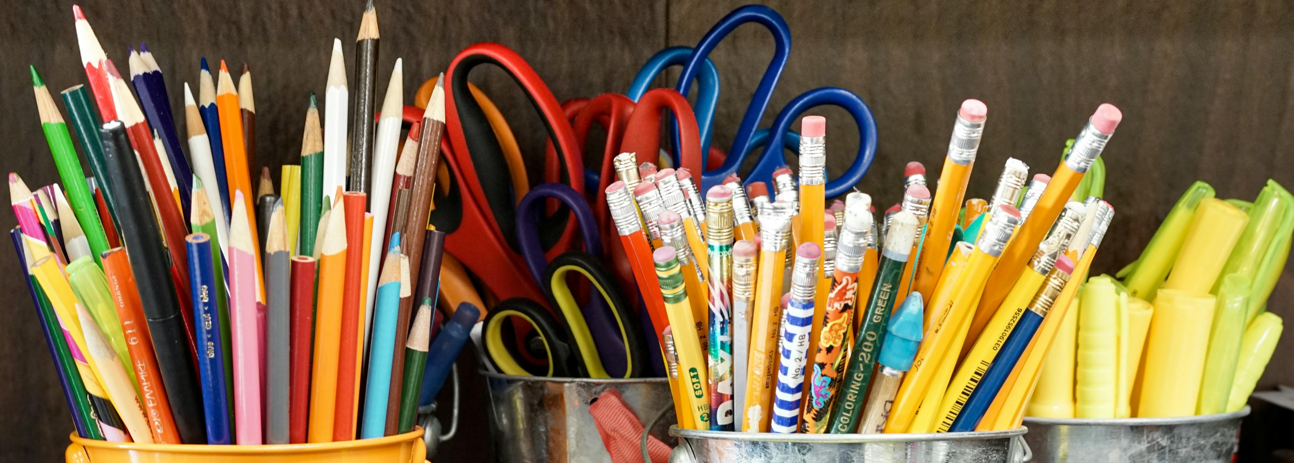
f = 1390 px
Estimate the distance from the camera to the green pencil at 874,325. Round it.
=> 37 centimetres
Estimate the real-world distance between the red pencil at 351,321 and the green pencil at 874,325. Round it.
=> 14 centimetres
